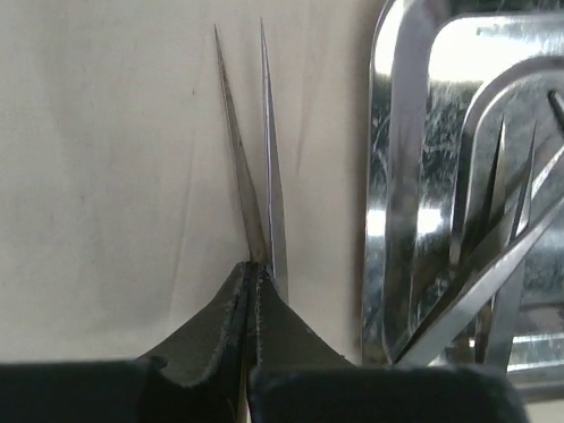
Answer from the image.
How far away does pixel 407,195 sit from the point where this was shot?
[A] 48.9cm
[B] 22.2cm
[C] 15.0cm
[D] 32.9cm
C
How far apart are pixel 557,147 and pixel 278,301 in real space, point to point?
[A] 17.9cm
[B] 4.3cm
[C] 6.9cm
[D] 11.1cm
D
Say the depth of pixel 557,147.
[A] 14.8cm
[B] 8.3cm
A
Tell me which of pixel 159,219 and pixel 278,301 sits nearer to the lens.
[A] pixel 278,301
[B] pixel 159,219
A
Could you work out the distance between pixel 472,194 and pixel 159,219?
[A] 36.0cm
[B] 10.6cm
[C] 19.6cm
B
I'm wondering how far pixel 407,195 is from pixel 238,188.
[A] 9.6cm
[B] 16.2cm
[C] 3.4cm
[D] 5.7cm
D
